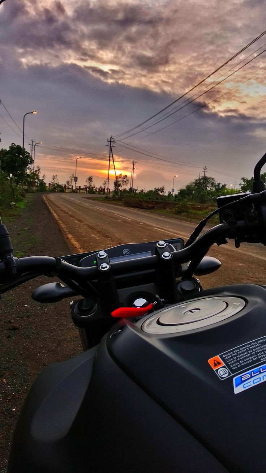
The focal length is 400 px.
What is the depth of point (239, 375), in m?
0.457
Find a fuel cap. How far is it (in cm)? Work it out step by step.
Pixel: (193, 314)
Edge pixels: (141, 328), (244, 302)
Span in the image = √((244 − 141)² + (328 − 302)²) = 106 px
True span ≈ 12.5 cm
Distance = focal length × true span / span in the image = 400 × 12.5 / 106 = 47.2 cm
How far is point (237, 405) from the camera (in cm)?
45.4
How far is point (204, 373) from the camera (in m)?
0.457
